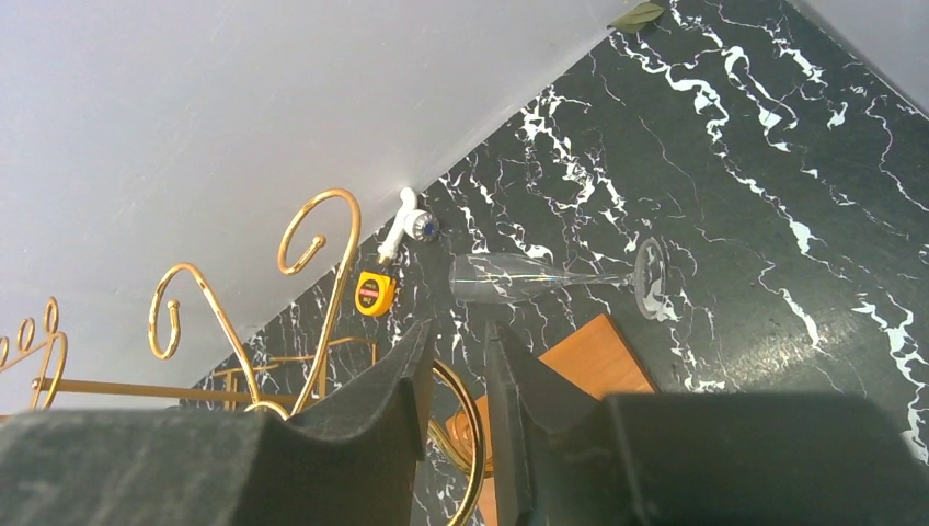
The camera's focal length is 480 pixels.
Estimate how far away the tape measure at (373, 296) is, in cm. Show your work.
Actual size: about 5.5 cm
Opposite edges: (369, 314), (379, 274)
Size in the image = sqrt((379 - 369)^2 + (314 - 274)^2) = 41 px
Distance = focal length * actual size / size in the image = 480 * 5.5 / 41 = 64.4 cm
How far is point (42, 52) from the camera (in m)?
0.381
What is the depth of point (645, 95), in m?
0.488
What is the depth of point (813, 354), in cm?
36.0
